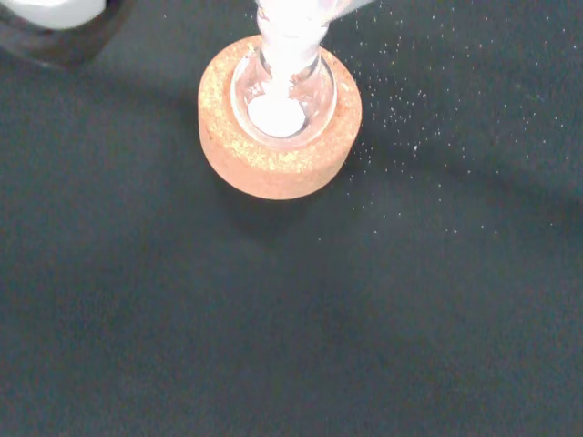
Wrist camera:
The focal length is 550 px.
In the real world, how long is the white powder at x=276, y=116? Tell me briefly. It's 2.6 centimetres long.
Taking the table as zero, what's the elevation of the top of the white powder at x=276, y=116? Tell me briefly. Its top is 3.9 centimetres up.
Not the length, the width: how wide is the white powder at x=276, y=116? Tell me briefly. 1.8 centimetres, roughly.
